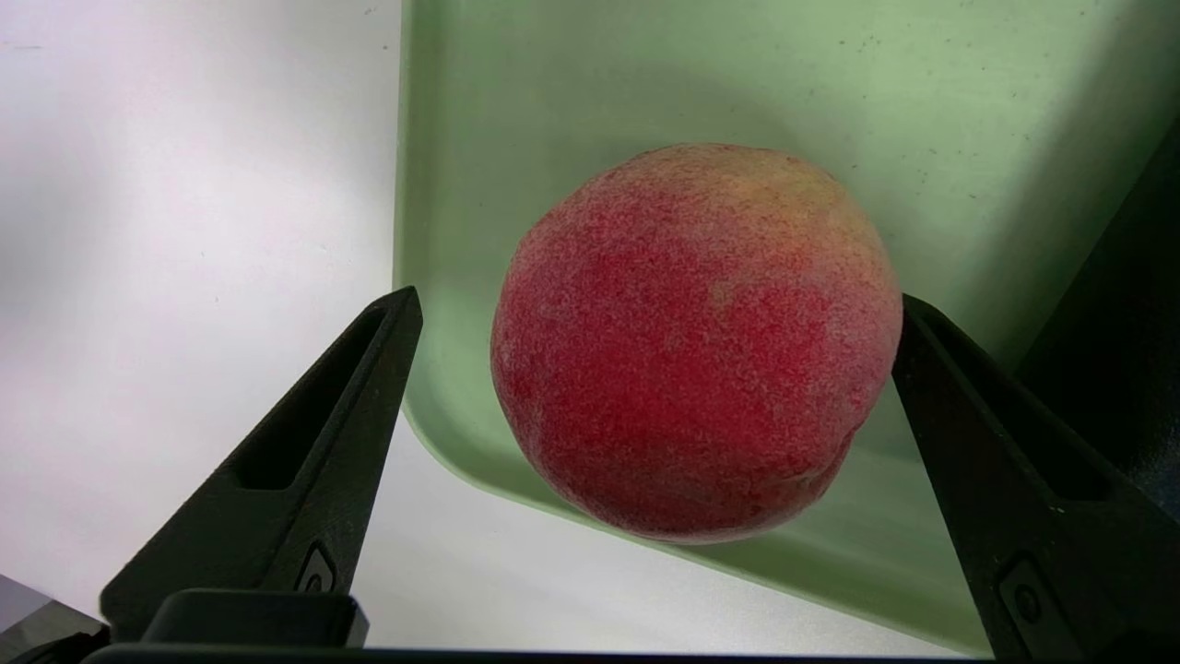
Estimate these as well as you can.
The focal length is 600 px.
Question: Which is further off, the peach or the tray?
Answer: I think the tray.

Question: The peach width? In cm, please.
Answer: roughly 5.8 cm

